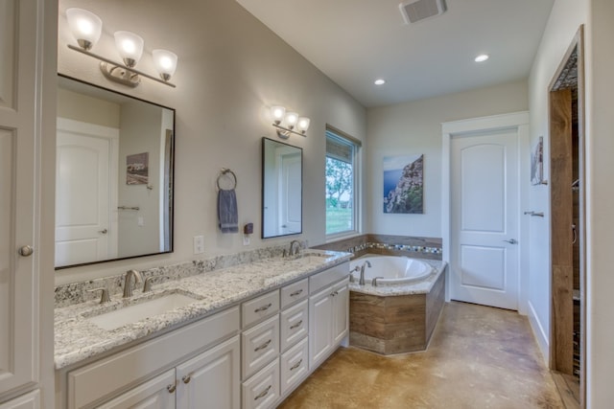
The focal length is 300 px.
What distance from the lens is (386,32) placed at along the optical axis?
8.23 feet

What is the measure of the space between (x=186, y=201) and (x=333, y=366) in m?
1.73

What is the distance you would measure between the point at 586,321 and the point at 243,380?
174 cm

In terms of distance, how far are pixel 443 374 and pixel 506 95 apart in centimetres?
322

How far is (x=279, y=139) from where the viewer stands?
104 inches

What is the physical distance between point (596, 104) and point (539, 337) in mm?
2240

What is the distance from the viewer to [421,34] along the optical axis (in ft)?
8.36

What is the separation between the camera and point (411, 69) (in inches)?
126

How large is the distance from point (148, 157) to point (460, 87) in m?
3.66

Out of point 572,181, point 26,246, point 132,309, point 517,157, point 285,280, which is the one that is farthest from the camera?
point 517,157

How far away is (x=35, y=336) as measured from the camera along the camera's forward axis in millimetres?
769

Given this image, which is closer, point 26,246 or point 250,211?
point 26,246

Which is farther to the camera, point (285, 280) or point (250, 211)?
point (250, 211)

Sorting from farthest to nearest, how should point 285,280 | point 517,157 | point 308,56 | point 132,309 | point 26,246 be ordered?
point 517,157, point 308,56, point 285,280, point 132,309, point 26,246

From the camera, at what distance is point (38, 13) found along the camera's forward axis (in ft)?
2.54

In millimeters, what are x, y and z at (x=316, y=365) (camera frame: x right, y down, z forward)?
(68, 1199, 2203)

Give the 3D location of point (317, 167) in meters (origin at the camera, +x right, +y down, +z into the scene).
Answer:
(0.11, -0.41, 3.21)

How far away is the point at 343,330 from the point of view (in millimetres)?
2611

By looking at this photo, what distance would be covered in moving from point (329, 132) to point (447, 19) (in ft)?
5.24

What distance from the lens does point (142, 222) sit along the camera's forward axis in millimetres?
1600

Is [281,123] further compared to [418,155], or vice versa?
[418,155]

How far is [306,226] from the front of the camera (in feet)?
9.86

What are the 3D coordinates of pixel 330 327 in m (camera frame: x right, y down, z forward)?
(0.19, 0.99, 2.38)
